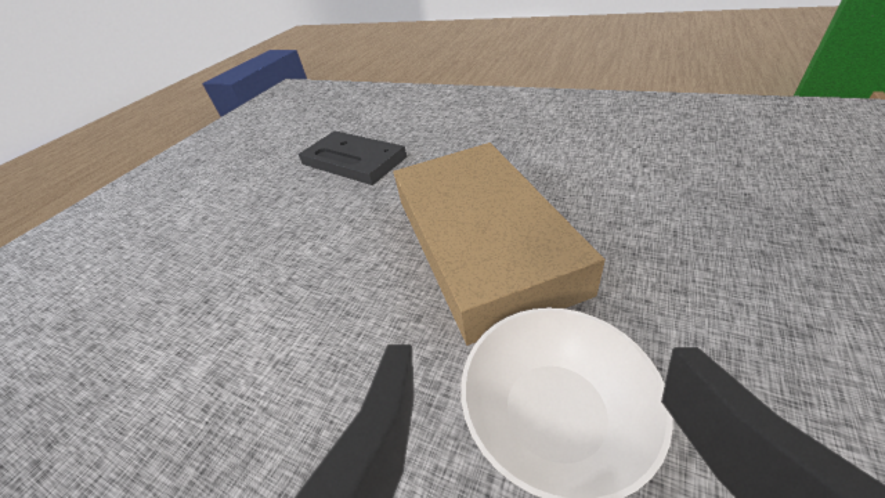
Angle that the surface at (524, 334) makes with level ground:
56°
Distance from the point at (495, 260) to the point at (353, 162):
29.0 cm
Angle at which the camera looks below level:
43°
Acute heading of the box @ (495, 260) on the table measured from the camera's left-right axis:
71°
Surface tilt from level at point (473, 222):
0°
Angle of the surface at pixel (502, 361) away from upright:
42°
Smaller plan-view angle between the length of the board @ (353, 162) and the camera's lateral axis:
33°
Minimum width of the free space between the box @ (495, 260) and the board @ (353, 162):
6.0 cm
